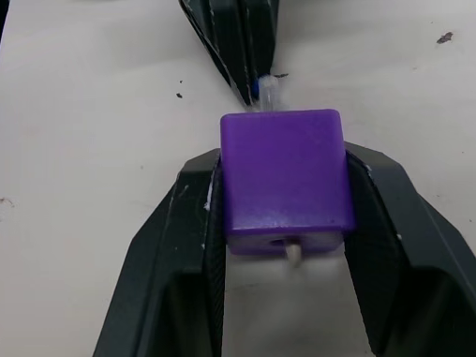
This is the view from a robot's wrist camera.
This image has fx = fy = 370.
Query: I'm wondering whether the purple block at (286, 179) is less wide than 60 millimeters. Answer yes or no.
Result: yes
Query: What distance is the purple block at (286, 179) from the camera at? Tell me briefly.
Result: In camera coordinates, the purple block at (286, 179) has a depth of 3.2 inches.
